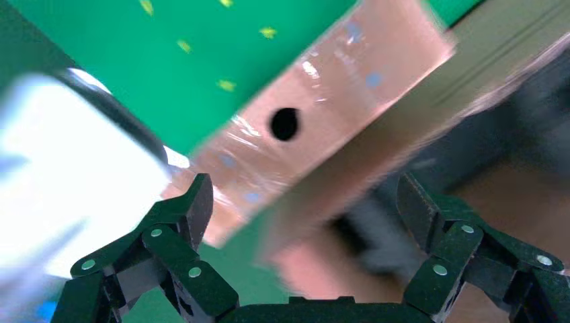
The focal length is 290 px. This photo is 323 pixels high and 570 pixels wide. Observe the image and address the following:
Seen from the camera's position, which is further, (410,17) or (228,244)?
(228,244)

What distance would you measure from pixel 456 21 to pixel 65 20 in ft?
1.699

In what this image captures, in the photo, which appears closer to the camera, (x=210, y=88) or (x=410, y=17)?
(x=410, y=17)

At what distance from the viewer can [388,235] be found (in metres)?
0.415

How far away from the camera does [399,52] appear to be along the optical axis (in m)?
0.148

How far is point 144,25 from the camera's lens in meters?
0.397

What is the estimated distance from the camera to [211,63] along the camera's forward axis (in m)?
0.408

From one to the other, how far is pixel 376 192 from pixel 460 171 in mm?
136

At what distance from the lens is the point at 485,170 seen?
42.5 cm

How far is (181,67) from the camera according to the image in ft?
1.360

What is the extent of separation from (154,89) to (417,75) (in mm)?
389

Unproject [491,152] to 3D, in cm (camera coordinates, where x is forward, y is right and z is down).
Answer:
(41.4, 29.1, -1.8)

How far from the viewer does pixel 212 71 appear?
0.412m

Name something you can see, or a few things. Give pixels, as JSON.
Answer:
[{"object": "box", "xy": [323, 134]}]

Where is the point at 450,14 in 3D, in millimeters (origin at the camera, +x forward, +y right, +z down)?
(355, 200, -184)

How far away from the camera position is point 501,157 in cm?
41.5

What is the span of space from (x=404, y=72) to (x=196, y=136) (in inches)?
14.31
